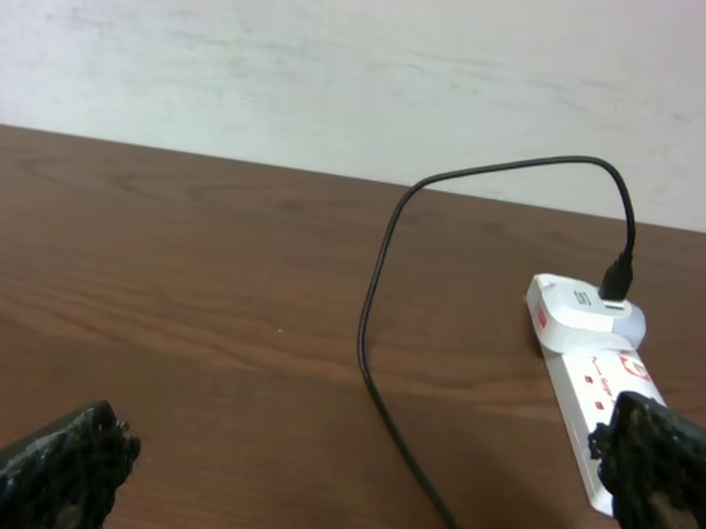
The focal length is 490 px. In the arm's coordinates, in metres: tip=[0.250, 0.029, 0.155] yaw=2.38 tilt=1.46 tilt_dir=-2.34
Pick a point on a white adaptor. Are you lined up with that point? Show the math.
White adaptor: pixel (588, 328)
Where the gripper would land if lowered straight down: below the image
Gap right in the image ≈ 0.173 m
Gap up in the image ≈ 0.205 m
Image right, in the arm's axes = (cos(yaw), sin(yaw)) = (cos(2.38), sin(2.38)) = (-0.724, 0.690)
Image up, in the arm's axes = (-sin(yaw), cos(yaw)) = (-0.690, -0.724)
Move = gap right × image right + gap up × image up = 0.173 × (-0.724, 0.690) + 0.205 × (-0.690, -0.724) = (-0.267, -0.029) m
New position = tip + move = (0.250, 0.029) + (-0.267, -0.029) = (-0.017, 0.000) m
Length of the move = √((-0.267)² + (-0.029)²) = 0.269 m
Lined up (within 0.02 m)? 0.269 ≥ 0.02, so no
